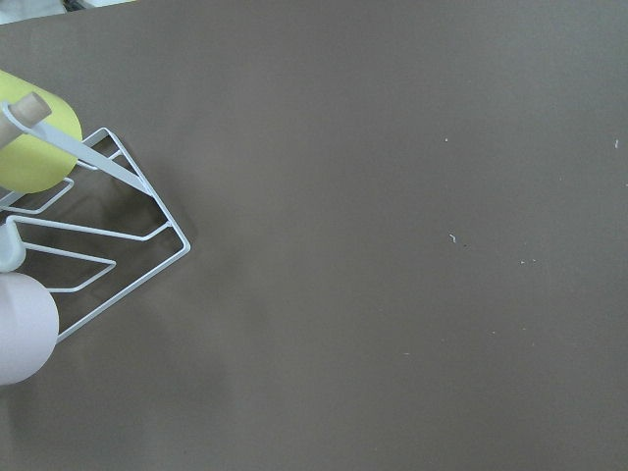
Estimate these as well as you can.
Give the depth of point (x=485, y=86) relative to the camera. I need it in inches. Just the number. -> 15.8
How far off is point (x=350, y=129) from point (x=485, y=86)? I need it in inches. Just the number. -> 4.9
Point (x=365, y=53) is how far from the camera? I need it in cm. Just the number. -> 40.8
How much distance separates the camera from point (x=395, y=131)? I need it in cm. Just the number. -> 39.9
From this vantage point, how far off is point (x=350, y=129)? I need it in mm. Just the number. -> 400
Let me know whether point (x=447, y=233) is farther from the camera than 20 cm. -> Yes.
